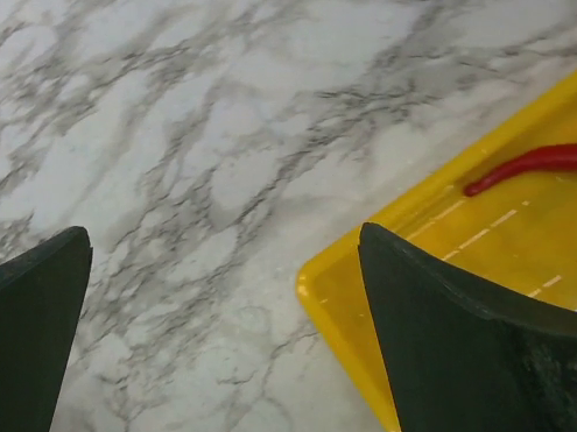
(1) How far does the hand need to go straight ahead to be even with the red chili (cm)? Number only.
Solution: 11.6
(2) Should you shift left or right to be lined up with the red chili?
Solution: right
